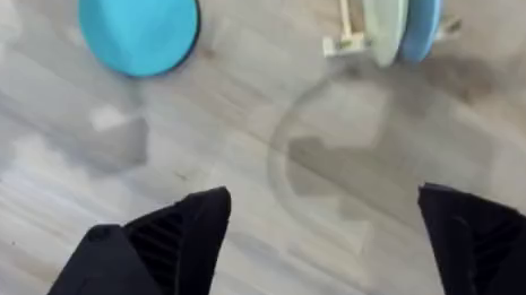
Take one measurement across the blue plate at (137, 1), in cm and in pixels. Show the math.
True span ≈ 11.6 cm
Edges: (79, 22), (198, 22)
Apparent span = 198 − 79 = 119 px
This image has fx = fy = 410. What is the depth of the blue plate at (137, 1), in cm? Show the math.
Depth = focal length × true span ÷ apparent span = 410 × 11.6 ÷ 119 = 40.0 cm
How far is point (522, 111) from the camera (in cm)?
39.9
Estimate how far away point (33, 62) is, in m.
0.41
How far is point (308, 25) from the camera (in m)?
0.39
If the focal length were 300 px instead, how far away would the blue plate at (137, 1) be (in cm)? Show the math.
Depth = focal length × true span ÷ apparent span = 300 × 11.6 ÷ 119 = 29.2 cm
